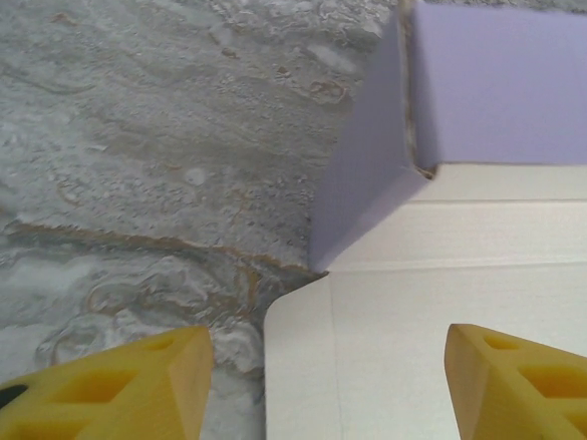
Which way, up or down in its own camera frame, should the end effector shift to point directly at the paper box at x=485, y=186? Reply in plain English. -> The gripper should go up.
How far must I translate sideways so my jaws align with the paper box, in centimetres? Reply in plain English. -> I'd say 3.5 cm to the right.
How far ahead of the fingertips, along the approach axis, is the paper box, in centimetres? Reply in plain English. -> 1.2 cm or so.
